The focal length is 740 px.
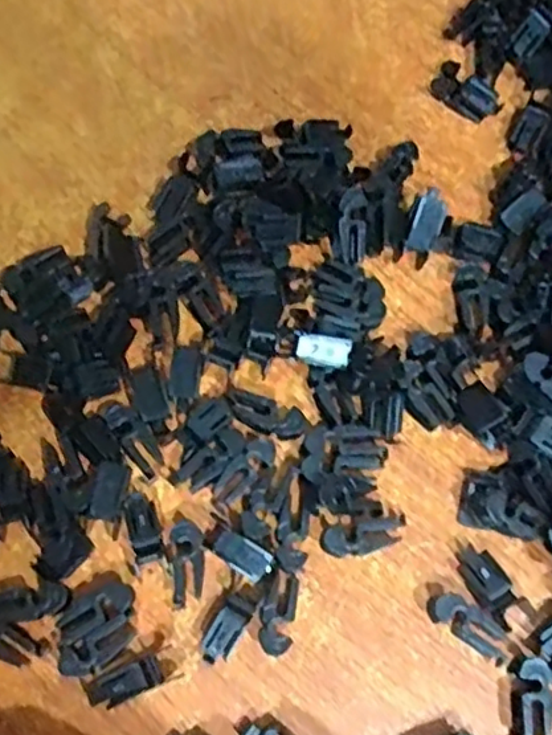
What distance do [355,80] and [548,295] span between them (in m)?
0.128

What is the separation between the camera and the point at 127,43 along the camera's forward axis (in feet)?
1.094

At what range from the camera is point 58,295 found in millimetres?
269

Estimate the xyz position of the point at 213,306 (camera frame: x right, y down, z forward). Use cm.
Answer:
(-2.4, -2.2, 28.4)

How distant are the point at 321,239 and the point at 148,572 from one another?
0.472 ft

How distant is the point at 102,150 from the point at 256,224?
78 millimetres

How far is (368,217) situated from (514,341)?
7.1 centimetres

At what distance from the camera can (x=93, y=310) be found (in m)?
0.284

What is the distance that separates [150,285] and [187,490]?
0.077 meters

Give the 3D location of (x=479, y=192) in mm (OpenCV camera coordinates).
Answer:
(83, -70, 316)

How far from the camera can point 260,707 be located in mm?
233

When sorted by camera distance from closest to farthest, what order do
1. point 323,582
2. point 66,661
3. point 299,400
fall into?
point 66,661, point 323,582, point 299,400

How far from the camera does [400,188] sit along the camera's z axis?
0.305 m

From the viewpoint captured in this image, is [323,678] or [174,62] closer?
[323,678]

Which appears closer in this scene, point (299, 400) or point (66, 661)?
point (66, 661)

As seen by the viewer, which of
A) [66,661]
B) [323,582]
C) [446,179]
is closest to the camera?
[66,661]

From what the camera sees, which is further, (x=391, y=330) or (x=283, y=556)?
(x=391, y=330)

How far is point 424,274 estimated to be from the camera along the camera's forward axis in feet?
0.979

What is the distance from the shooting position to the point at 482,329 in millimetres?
288

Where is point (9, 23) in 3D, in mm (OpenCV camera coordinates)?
(-114, -145, 332)

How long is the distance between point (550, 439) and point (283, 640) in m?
0.115

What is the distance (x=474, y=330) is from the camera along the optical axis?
289mm

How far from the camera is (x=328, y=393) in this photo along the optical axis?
26.8cm
